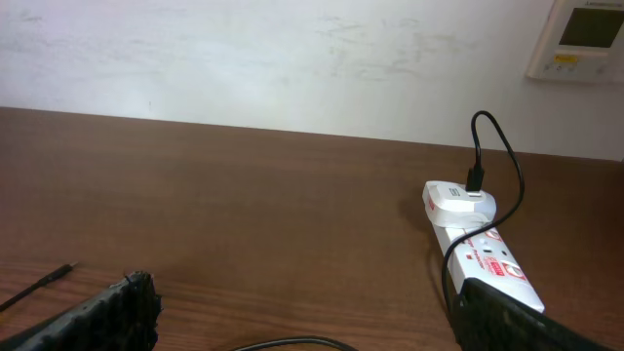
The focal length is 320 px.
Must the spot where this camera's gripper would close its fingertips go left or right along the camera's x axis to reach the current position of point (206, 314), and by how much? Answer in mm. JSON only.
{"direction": "left", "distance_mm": 88}

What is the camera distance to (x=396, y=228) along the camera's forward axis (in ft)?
1.276

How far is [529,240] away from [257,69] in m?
0.492

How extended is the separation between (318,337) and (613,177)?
615mm

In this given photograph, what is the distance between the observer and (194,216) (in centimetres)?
38.3

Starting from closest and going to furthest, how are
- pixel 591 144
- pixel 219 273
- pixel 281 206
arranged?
pixel 219 273 < pixel 281 206 < pixel 591 144

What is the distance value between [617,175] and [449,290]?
19.33 inches

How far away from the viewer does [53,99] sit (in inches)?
24.92

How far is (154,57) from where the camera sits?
57.6 centimetres

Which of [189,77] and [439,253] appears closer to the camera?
[439,253]

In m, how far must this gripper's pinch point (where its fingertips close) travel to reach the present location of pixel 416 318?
0.229

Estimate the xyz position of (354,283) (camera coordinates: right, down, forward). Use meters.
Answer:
(0.044, 0.107, 0.310)

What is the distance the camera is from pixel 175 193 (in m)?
0.424

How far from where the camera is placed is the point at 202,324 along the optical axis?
26.3 cm

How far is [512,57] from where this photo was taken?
0.533m

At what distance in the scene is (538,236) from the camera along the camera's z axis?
0.392m

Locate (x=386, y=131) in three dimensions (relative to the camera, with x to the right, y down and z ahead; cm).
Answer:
(15.0, -8.5, 61.6)

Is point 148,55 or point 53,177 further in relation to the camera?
point 148,55

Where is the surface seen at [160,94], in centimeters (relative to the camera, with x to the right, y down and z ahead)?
(-28.8, -15.6, 61.1)

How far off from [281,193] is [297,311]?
7.44 inches

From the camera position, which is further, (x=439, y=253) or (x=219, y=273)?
(x=439, y=253)

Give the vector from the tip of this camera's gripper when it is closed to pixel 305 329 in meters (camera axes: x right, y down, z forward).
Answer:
(-0.003, 0.095, 0.171)

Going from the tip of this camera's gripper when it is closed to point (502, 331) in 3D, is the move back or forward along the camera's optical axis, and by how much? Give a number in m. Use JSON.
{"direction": "back", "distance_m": 0.022}

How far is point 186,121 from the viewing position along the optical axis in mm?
635

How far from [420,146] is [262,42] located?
34.9cm

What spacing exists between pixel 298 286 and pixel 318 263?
0.119 ft

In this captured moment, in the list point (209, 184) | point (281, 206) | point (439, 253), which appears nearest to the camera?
point (439, 253)
